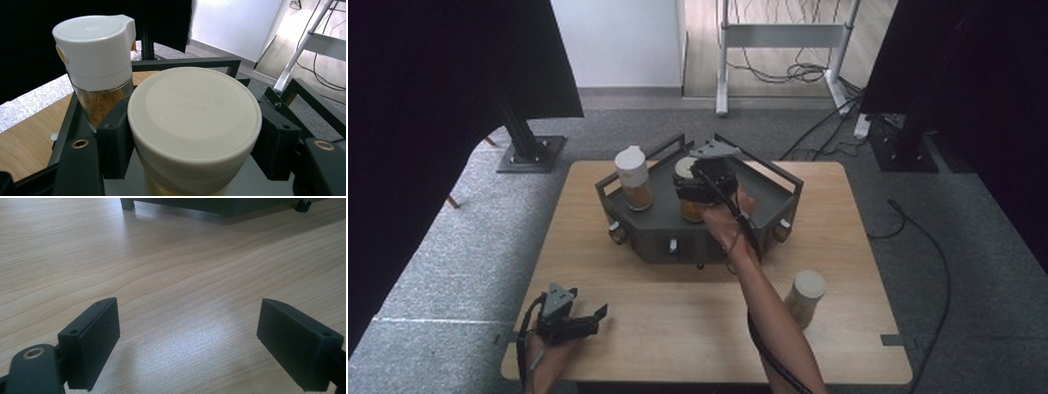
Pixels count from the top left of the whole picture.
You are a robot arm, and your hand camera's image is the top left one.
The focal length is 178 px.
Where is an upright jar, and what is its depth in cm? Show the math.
Location: (195, 122)
Edges: (132, 131), (259, 131)
Size in the image = 259 − 132 = 127 px
Physical size ≈ 4.7 cm
Distance = focal length × physical size / size in the image = 178 × 4.7 / 127 = 6.6 cm
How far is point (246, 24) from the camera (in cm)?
158.9
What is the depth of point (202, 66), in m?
0.260
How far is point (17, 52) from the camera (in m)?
0.811
